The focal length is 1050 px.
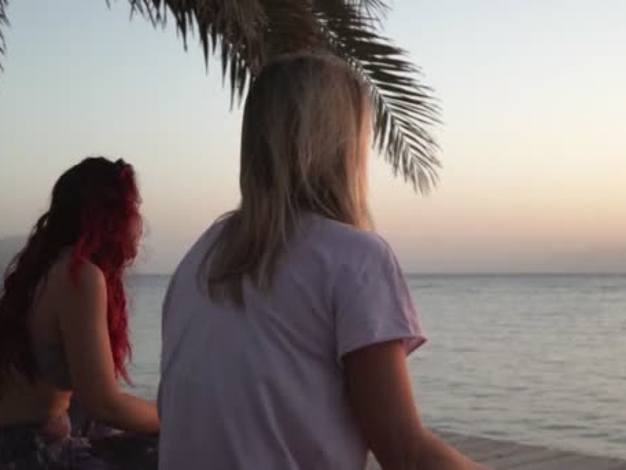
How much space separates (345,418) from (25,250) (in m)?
1.64

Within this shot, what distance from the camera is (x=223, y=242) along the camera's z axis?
1.66 m

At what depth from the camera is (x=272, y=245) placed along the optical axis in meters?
1.53

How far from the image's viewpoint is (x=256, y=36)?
603cm

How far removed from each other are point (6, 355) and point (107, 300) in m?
0.31

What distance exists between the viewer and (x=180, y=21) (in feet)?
21.3

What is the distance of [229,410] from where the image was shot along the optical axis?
1.56 metres

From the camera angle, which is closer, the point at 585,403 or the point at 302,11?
the point at 302,11

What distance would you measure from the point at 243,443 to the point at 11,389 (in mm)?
1466

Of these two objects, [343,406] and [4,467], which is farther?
[4,467]

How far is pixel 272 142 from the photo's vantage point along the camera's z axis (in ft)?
5.17

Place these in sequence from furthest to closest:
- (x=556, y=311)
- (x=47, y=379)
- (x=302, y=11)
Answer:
1. (x=556, y=311)
2. (x=302, y=11)
3. (x=47, y=379)

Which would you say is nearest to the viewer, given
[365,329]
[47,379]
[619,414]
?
[365,329]

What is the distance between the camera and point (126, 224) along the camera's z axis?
290 cm

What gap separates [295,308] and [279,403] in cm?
14

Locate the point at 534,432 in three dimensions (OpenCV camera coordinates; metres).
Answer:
(2.74, 2.43, 13.01)

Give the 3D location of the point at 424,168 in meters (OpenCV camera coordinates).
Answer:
(0.76, -0.45, 7.18)

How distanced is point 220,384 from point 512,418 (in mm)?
13328

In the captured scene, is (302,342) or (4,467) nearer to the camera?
(302,342)

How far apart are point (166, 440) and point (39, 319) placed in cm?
121

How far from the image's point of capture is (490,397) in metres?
16.7

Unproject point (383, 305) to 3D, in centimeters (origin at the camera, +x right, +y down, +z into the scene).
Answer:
(10, 10, 144)

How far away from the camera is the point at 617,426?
1354cm
